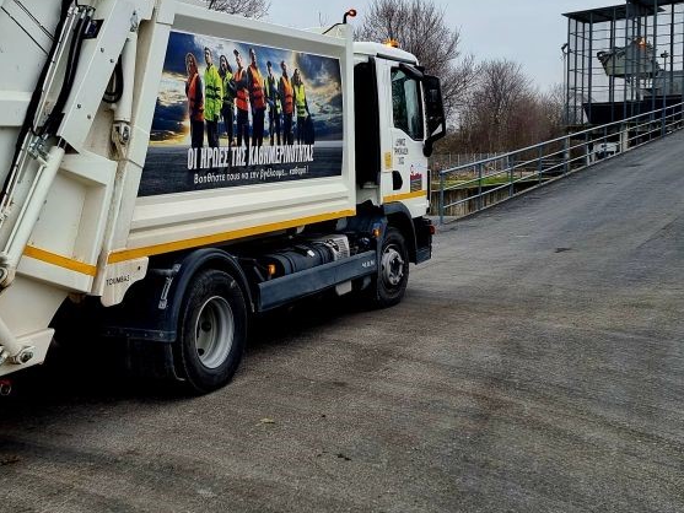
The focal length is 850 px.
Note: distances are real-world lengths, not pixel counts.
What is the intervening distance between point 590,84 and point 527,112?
2472 cm

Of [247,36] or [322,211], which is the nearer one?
[247,36]

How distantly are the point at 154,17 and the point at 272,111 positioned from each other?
70.7 inches

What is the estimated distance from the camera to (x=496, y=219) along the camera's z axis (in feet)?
58.3

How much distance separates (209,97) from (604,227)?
1080 centimetres

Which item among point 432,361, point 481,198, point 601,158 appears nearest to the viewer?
point 432,361

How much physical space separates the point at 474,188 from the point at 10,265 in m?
19.2

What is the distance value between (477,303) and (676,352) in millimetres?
2531

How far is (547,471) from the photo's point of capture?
475 centimetres

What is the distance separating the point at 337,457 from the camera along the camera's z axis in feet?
15.9

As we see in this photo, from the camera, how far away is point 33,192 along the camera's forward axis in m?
4.58

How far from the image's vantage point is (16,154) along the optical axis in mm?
4547

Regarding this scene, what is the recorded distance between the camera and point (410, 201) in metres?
9.82

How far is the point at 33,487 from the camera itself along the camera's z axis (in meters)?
4.32

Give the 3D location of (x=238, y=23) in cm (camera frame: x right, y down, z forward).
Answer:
(-79, -179, 640)

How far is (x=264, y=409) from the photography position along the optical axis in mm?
5697

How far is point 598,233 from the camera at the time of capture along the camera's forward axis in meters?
14.9

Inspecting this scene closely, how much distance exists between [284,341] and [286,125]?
1.96 m

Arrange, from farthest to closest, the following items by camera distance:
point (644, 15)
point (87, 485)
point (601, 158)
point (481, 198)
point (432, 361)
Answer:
point (644, 15)
point (601, 158)
point (481, 198)
point (432, 361)
point (87, 485)

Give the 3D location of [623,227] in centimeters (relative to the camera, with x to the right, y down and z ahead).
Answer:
(477, -52, 1532)

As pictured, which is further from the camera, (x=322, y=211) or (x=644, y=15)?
(x=644, y=15)

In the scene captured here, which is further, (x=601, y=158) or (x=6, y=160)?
(x=601, y=158)

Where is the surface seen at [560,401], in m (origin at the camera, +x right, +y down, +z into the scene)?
(1.43, 0.96, 5.97)
